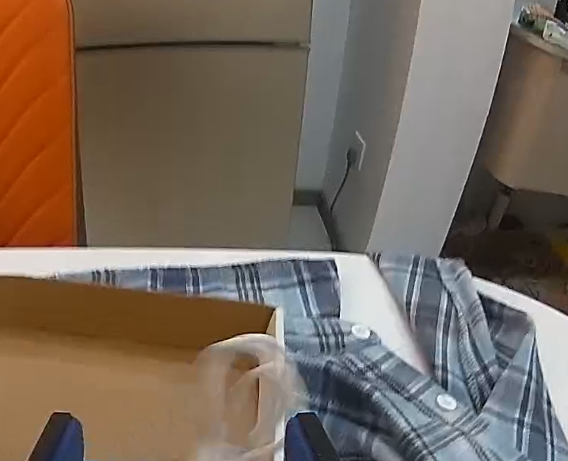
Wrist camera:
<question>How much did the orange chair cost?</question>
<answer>I can't tell its price from a photo.</answer>
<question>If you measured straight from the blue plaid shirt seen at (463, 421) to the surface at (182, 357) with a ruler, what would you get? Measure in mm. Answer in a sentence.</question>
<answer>I get 160 mm.</answer>
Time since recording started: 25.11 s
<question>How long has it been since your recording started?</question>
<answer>It has been 25.11 s since the recording started.</answer>
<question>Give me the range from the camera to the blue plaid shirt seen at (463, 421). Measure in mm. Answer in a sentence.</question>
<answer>That's 240 mm.</answer>
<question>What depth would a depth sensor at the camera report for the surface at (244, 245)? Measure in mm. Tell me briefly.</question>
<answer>About 1149 mm from the camera.</answer>
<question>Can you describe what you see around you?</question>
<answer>I see a white table with a plaid shirt spread on it and an open cardboard box, with a blurry pale loop of something at the box's edge. Behind the table are an orange quilted chair back, a beige appliance that looks like a fridge, and a wall outlet with a cord plugged in. My two dark gripper tips show at the bottom of the view.</answer>
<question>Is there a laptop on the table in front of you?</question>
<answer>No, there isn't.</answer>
